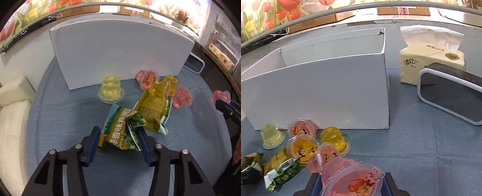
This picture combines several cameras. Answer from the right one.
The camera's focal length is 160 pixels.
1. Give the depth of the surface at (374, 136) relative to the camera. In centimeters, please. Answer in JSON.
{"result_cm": 23.6}
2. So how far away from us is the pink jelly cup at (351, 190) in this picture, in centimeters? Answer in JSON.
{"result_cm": 9.2}
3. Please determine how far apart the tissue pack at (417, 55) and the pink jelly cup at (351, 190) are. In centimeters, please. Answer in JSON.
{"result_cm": 28.4}
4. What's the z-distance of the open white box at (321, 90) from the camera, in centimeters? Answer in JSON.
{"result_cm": 22.1}
